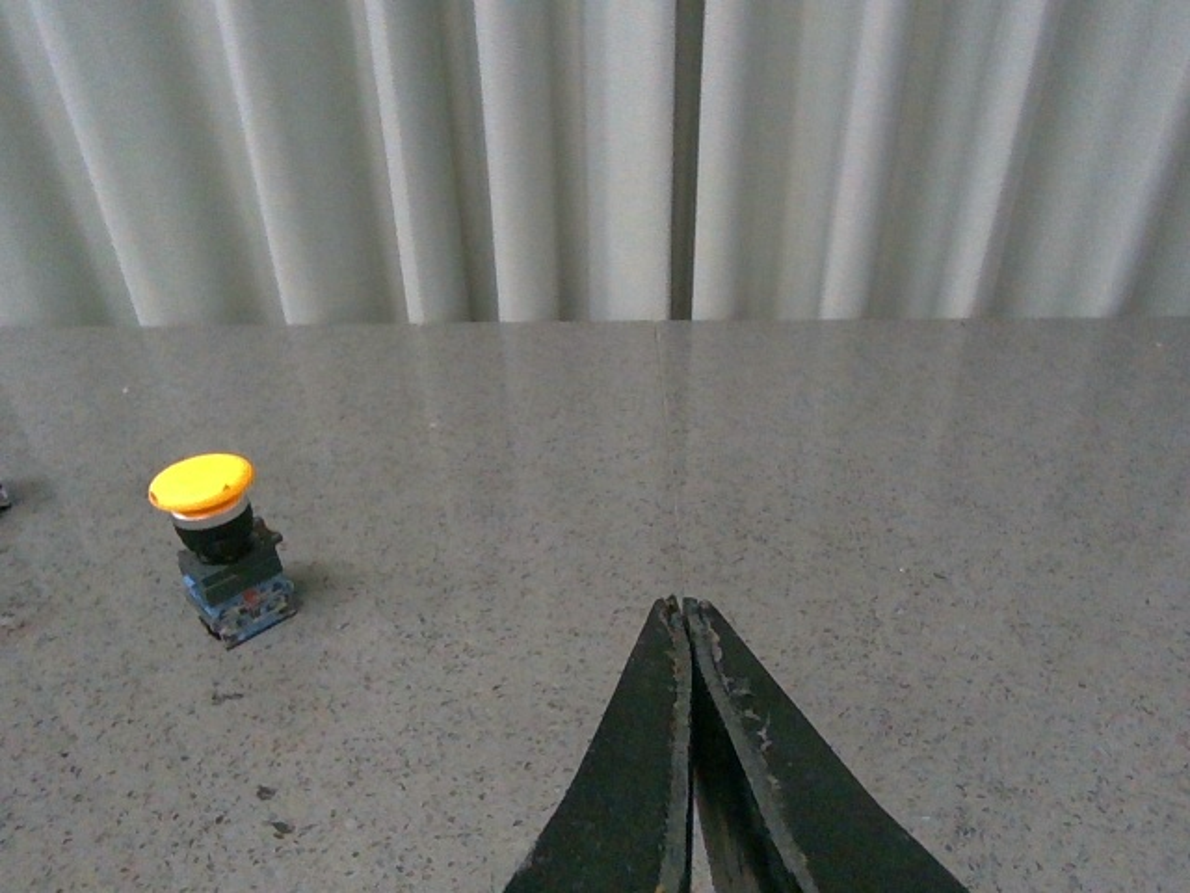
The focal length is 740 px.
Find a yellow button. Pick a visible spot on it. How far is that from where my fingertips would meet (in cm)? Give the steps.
Where the fingertips would meet: at (653, 621), depth ≈ 10.0 cm
Yellow button: at (199, 484), depth ≈ 28.7 cm
Ahead = object depth − fingertip depth = 28.7 − 10.0 = 18.7 cm
Right of the fingertips ≈ -16.2 cm
Down from the fingertips ≈ -1.1 cm
Distance = √(ahead² + right² + down²) = √(18.7² + (-16.2)² + (-1.1)²) = 24.8 cm
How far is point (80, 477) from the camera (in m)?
0.436
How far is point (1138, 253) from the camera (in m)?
0.641
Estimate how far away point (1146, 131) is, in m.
0.592
